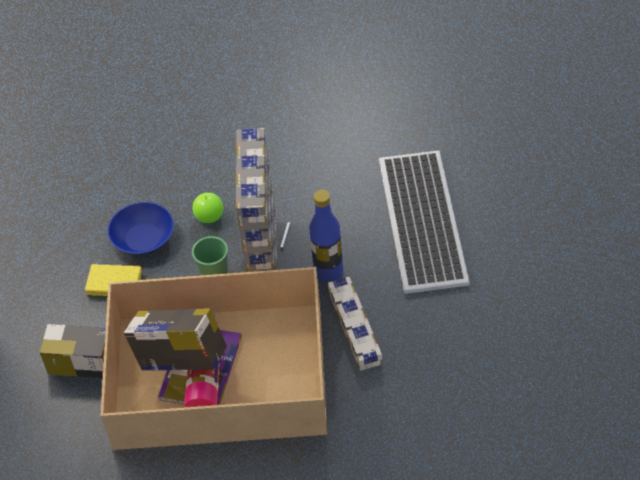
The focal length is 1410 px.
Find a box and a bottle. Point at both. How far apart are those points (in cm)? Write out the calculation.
Box: at (175, 339), depth: about 257.6 cm
Bottle: at (325, 239), depth: about 273.0 cm
Difference across the image: about 32.9 cm
Depth difference = 273.0 - 257.6 = 15.4 cm
Total distance = sqrt(difference across the image^2 + depth difference^2) = sqrt(32.9^2 + 15.4^2) = 36.3 cm
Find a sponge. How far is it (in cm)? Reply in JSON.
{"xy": [108, 275], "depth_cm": 284.9}
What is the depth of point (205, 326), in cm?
257.2
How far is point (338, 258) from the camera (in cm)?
279.4
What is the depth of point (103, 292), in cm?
282.9
